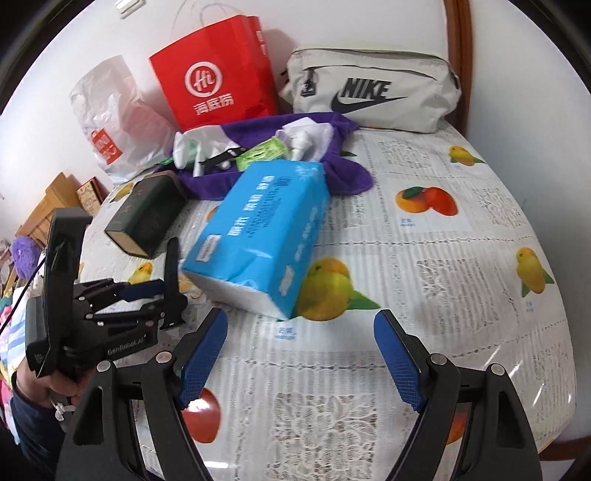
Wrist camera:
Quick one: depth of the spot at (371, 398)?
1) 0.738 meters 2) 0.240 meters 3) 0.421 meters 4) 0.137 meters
4
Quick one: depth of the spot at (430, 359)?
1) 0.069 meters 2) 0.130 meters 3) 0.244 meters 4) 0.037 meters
1
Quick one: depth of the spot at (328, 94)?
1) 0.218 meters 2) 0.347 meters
2
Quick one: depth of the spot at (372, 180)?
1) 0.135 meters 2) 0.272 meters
2
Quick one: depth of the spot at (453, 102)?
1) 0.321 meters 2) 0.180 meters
1
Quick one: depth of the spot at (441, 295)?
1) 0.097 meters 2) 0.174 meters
2
